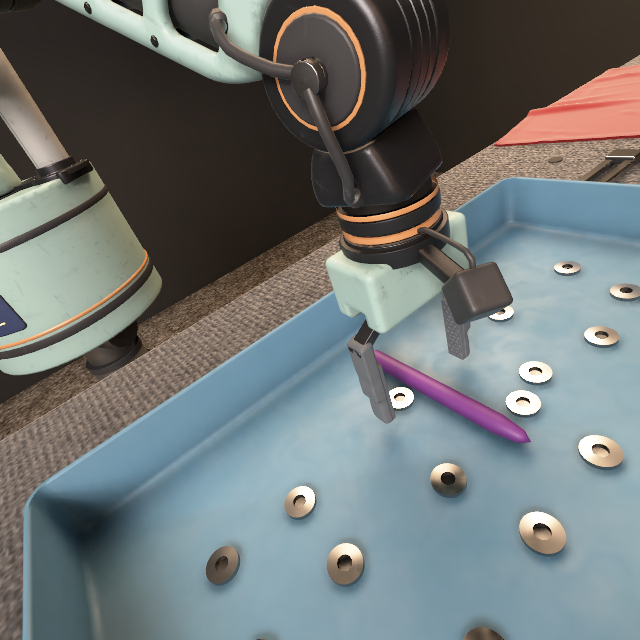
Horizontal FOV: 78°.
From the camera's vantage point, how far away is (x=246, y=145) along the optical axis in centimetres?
237.4

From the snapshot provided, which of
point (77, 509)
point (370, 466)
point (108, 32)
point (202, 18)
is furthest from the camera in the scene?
point (108, 32)

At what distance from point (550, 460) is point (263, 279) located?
7.126 ft

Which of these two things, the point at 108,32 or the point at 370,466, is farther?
the point at 108,32

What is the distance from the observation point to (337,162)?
0.192 m

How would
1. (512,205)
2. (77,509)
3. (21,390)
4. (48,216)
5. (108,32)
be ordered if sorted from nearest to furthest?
(77,509) → (512,205) → (48,216) → (108,32) → (21,390)

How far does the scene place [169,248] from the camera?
2.323 m

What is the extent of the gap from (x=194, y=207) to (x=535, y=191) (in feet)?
7.066

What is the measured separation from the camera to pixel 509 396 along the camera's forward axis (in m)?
0.314

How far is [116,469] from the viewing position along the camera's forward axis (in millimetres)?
335

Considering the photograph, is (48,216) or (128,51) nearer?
(48,216)

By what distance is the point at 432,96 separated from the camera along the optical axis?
2.606 meters

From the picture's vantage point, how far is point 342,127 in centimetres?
19.0

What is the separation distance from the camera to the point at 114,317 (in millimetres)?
707

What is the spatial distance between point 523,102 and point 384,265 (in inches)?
98.56

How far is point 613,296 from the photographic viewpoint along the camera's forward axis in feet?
1.209

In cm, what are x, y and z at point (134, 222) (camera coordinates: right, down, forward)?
(-101.4, -53.3, 217.3)

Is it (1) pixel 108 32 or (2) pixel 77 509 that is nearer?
(2) pixel 77 509

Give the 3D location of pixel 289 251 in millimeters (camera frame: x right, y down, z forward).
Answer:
(-197, -443, 2571)

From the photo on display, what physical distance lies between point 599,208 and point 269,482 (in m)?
0.444

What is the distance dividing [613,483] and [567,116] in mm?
830

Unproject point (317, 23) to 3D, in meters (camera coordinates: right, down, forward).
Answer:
(-0.001, -0.123, 0.165)

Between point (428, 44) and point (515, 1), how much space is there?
8.031 ft
